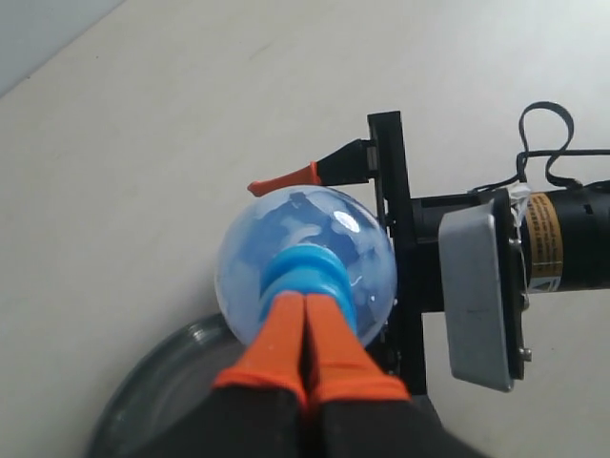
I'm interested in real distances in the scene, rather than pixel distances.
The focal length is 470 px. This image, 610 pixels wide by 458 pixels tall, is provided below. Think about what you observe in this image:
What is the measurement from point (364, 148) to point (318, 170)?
2.8cm

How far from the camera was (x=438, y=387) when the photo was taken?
0.368 meters

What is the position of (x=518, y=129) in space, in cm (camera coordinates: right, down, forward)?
(20.1, -7.3, 44.3)

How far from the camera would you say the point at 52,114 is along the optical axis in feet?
1.454

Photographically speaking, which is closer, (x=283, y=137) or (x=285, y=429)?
(x=285, y=429)

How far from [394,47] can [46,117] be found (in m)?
0.340

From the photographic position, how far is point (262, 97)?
0.450m

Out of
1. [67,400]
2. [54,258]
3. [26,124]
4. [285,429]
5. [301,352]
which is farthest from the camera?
[26,124]

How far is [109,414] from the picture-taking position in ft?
1.142

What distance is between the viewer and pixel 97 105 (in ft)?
1.466

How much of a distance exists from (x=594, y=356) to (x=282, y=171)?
0.975 ft

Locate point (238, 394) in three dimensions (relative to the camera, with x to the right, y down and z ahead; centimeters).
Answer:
(-1.0, 2.9, 7.3)

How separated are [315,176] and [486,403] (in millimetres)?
241

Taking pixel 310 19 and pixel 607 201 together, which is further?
pixel 310 19

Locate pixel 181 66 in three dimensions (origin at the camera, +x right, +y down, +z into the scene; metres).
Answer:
(-0.119, -0.138, 0.461)

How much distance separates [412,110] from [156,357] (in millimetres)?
311

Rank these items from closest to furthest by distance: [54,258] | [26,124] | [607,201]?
[607,201]
[54,258]
[26,124]

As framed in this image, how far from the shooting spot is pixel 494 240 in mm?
188

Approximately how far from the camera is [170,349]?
1.188 ft

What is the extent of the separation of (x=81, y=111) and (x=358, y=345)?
1.416 ft

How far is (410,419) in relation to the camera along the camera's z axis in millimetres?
69

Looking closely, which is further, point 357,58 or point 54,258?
point 357,58

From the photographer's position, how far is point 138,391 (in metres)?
0.354
